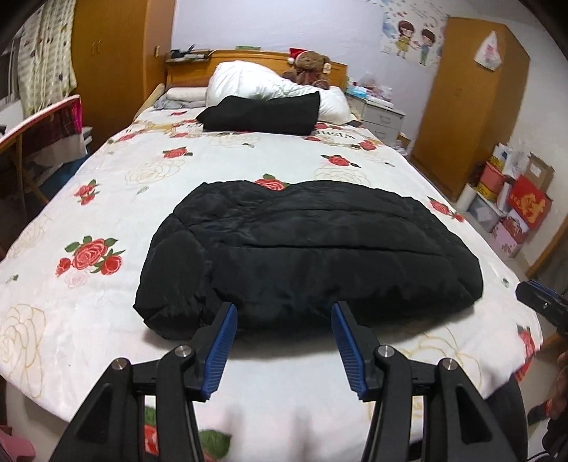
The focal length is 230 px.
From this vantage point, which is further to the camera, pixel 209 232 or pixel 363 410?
pixel 209 232

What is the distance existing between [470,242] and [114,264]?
88.8cm

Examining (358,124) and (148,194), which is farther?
(358,124)

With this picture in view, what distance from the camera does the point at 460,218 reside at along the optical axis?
2.044ft

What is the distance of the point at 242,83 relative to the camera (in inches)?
42.37

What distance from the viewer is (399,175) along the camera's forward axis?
31.84 inches

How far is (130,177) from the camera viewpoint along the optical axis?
0.562 m

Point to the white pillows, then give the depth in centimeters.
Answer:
(256, 86), 107.0 centimeters

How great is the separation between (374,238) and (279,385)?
188 mm

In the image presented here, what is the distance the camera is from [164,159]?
66.3 centimetres

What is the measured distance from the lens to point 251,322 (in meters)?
0.195

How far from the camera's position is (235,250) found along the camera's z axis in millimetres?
221

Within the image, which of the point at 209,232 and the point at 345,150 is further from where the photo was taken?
the point at 345,150

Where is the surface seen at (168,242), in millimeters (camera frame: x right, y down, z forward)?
(-130, 12, 234)

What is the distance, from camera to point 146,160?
65.6 cm

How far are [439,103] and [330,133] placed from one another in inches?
61.92

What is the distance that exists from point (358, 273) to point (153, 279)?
8.24 inches

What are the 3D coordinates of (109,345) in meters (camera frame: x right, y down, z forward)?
(-0.207, 0.130, 0.184)
